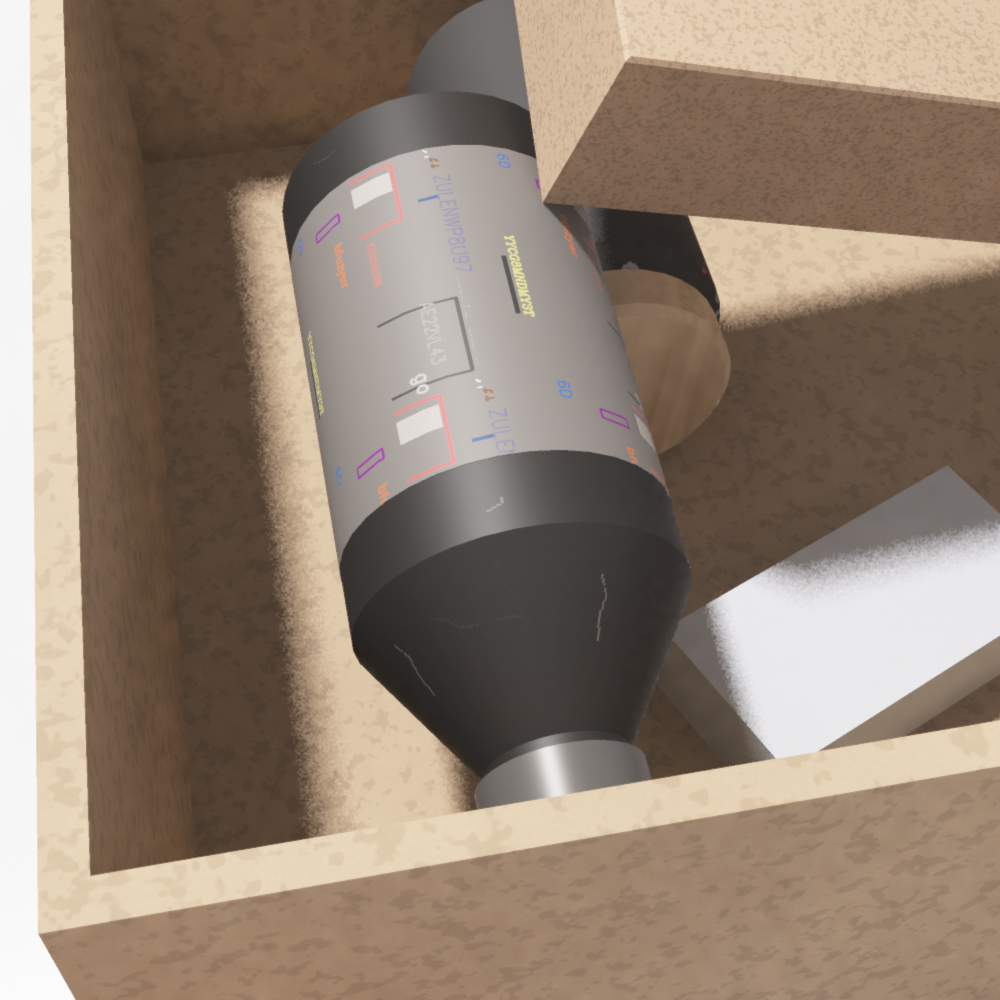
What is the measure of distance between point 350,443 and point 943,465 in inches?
7.02

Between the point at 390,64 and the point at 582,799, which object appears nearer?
the point at 582,799

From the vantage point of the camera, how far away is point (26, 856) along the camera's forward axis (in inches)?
13.39

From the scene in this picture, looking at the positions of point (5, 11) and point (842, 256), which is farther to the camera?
point (5, 11)

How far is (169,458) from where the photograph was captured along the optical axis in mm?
404

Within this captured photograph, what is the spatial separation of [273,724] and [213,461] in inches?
3.11

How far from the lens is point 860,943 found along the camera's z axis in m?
0.260

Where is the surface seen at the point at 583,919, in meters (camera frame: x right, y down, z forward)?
(0.012, 0.061, 0.232)

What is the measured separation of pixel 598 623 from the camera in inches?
10.52

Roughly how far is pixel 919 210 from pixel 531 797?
0.151 metres

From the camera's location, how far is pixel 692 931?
243 mm

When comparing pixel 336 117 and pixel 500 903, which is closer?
pixel 500 903

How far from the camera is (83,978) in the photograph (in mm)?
216

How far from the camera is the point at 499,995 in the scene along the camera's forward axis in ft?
0.815

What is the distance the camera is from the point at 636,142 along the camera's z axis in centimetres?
29.5

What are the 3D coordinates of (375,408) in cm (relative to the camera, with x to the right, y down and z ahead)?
(-2.2, -1.6, 28.6)

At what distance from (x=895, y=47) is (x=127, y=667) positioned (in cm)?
17.8
